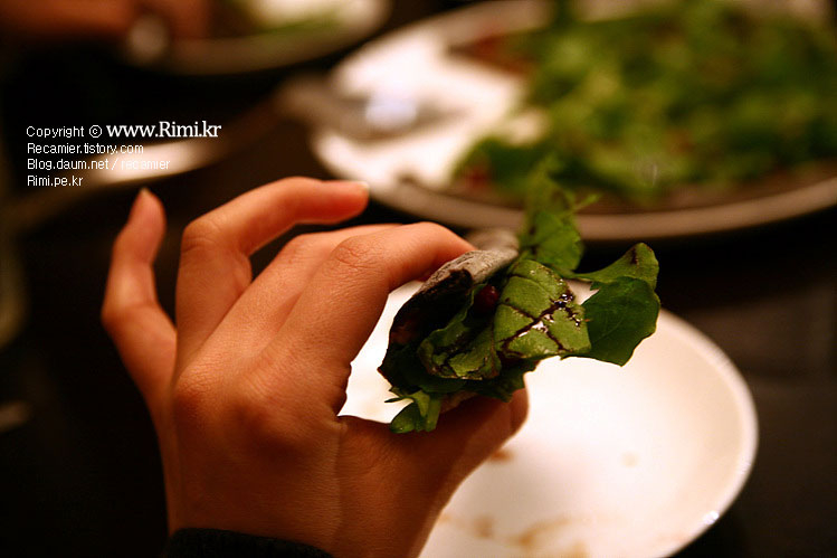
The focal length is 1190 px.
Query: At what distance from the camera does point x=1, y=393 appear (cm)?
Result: Relative to the camera, point x=1, y=393 sits at a depth of 57.0 cm.
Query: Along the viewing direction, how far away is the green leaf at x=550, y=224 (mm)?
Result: The z-distance from the camera to the green leaf at x=550, y=224 is 404 mm.
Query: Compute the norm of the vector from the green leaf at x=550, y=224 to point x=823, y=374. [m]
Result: The estimated distance from point x=823, y=374 to the green leaf at x=550, y=224 is 0.200 m.
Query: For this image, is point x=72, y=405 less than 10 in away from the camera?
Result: No
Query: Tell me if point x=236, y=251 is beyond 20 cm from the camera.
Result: Yes
